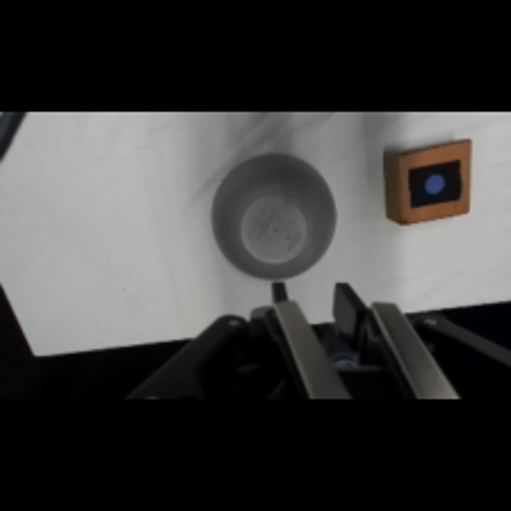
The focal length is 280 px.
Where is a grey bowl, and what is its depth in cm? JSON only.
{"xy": [274, 217], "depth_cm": 33.9}
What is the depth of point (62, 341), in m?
0.466
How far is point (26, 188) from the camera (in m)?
0.384
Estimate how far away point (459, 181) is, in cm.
33.9
